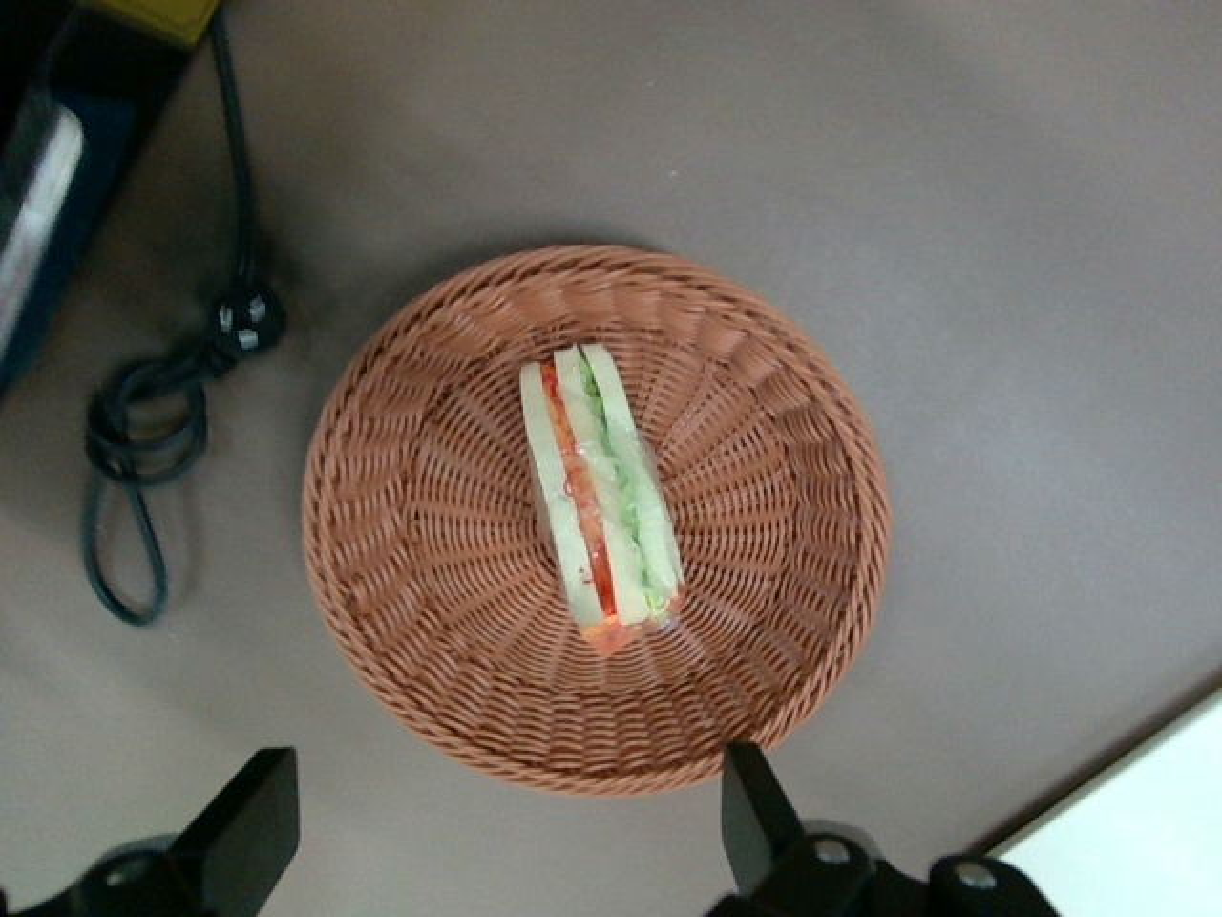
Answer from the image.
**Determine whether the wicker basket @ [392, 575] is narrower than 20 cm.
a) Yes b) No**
b) No

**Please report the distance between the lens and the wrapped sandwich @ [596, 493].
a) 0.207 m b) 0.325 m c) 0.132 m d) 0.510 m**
b) 0.325 m

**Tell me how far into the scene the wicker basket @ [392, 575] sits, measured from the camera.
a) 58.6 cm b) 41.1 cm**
b) 41.1 cm

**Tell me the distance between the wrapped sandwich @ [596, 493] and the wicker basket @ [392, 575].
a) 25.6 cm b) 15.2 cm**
b) 15.2 cm

